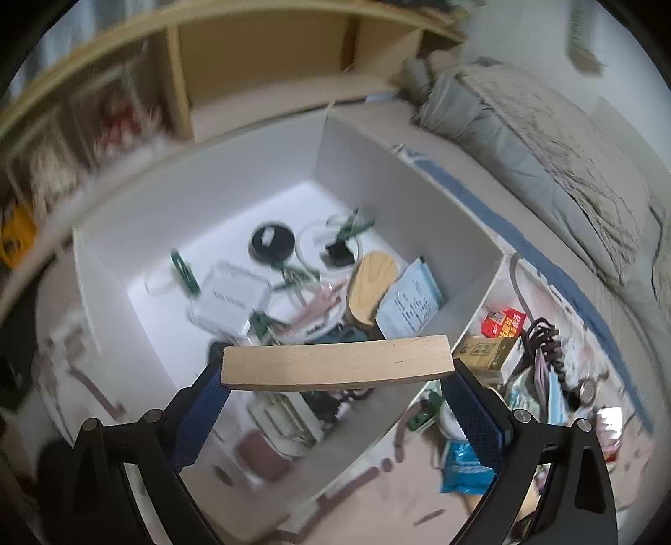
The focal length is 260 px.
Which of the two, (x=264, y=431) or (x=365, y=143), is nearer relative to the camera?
(x=264, y=431)

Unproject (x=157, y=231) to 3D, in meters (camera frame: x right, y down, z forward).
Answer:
(-0.188, -0.059, 0.217)

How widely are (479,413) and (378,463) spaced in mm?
176

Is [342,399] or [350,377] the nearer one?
[350,377]

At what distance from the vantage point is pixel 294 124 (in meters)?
0.25

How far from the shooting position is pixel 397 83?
645 millimetres

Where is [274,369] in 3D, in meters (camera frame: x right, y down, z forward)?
(-0.025, 0.032, 0.097)

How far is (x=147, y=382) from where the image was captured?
0.15 metres

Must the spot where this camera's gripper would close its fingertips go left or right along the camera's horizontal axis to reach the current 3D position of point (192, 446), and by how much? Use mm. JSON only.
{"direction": "left", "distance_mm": 51}

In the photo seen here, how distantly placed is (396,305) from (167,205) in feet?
0.84

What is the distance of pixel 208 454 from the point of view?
0.506 ft

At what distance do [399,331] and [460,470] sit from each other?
0.524 feet

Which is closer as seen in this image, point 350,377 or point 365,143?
point 350,377

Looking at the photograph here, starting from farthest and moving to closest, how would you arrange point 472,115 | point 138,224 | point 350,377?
point 472,115 → point 138,224 → point 350,377

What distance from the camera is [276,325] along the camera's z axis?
0.701 ft

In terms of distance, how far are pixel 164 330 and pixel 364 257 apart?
232 millimetres

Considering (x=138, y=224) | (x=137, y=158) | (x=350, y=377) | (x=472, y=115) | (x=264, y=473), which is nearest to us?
(x=350, y=377)

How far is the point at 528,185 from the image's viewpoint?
1.490 feet

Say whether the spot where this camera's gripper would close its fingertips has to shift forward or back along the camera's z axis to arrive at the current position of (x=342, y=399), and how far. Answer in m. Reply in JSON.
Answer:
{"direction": "forward", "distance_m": 0.086}

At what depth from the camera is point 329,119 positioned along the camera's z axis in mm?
267

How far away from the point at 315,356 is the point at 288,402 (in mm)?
109

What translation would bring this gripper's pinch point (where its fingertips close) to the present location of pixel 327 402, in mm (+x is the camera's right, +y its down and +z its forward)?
(-10, 62, 78)

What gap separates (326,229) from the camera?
318mm

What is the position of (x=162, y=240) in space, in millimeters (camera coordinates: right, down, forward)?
(-192, -52, 232)

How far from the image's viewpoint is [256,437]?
0.590 feet

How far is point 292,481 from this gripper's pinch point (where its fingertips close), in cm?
10.3

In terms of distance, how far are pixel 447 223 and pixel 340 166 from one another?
6.07 inches
